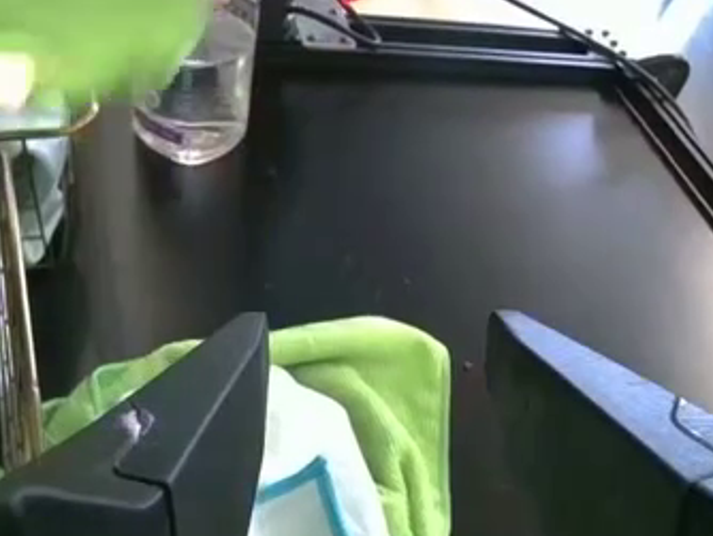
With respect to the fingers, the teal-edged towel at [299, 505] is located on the left.
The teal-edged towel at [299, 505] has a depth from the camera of 29.7 cm.
